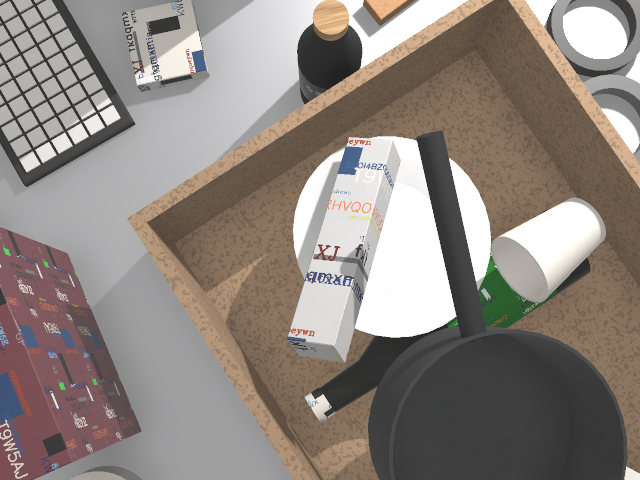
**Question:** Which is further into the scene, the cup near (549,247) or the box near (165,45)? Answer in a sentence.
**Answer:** Comparing the box near (165,45) and the cup near (549,247), the more distant object is the box.

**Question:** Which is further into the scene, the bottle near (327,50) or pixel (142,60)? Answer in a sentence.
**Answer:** Comparing pixel (142,60) and the bottle near (327,50), the more distant object is pixel (142,60).

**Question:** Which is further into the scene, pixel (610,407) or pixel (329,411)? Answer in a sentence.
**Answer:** Comparing pixel (329,411) and pixel (610,407), the more distant object is pixel (329,411).

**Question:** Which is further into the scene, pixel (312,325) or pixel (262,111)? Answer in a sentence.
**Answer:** Comparing pixel (262,111) and pixel (312,325), the more distant object is pixel (262,111).

